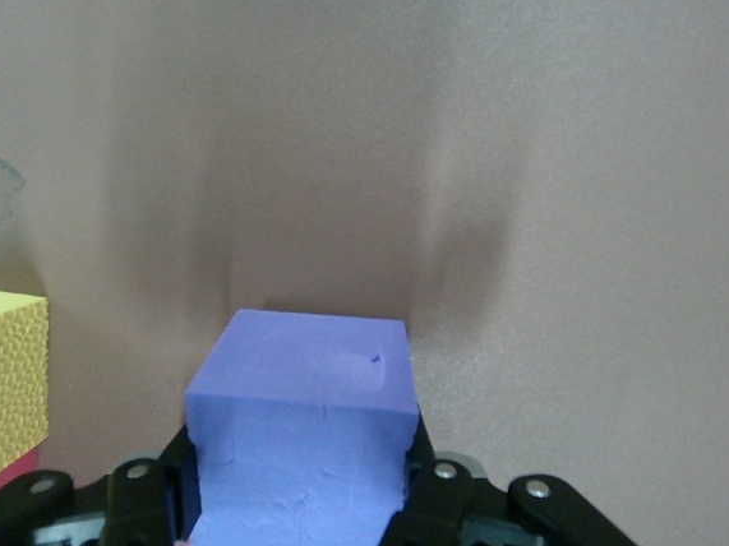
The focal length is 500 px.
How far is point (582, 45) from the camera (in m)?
0.159
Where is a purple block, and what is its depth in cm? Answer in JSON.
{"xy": [301, 401], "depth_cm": 12.1}
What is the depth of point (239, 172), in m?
0.177
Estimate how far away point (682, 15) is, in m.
0.154
